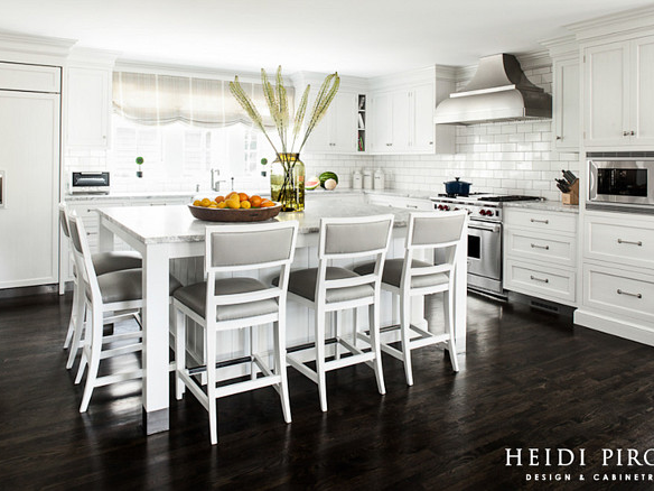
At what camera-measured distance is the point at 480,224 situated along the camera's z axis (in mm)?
5584

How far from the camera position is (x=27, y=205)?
17.5ft

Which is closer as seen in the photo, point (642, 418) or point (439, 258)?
point (642, 418)

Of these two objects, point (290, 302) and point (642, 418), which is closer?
point (642, 418)

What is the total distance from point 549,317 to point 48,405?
12.7 feet

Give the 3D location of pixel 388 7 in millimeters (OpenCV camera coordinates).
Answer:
(445, -1735, 4181)

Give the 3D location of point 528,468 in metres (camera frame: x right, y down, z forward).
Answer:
(0.85, 0.94, 2.43)

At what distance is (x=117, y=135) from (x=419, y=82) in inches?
140

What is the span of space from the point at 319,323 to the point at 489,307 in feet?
8.87

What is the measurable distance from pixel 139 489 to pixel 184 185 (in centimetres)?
508

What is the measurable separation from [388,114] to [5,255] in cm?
461

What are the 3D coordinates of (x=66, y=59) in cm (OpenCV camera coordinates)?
(-251, -179, 552)

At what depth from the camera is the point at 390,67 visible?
6655 mm

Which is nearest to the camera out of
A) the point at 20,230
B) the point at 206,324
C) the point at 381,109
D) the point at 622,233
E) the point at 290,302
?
the point at 206,324

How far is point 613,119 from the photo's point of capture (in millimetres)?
4340

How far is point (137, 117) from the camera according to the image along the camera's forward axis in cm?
637

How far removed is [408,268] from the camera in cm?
327

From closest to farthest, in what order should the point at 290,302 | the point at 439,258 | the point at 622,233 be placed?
1. the point at 290,302
2. the point at 622,233
3. the point at 439,258

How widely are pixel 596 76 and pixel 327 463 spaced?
3654mm

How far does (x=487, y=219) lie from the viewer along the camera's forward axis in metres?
5.52

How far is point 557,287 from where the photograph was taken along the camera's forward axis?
4949 millimetres

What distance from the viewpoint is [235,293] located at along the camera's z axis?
9.14 ft

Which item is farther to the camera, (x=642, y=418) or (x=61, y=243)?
(x=61, y=243)
